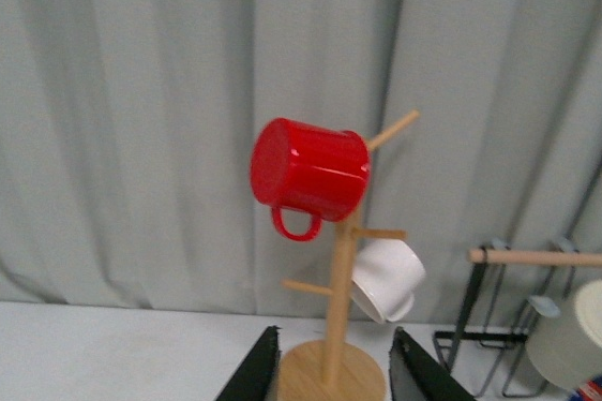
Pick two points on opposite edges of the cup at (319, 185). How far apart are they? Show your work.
True size ≈ 8.9 cm
Opposite edges: (250, 171), (363, 194)
Size in the image = √((363 − 250)² + (194 − 171)²) = 115 px
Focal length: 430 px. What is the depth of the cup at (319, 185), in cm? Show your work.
Depth = focal length × true size ÷ size in the image = 430 × 8.9 ÷ 115 = 33.3 cm
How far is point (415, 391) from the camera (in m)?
0.082
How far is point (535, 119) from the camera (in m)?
0.405
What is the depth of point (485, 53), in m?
0.357
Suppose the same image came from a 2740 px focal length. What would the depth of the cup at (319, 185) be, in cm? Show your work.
Depth = focal length × true size ÷ size in the image = 2740 × 8.9 ÷ 115 = 212.1 cm
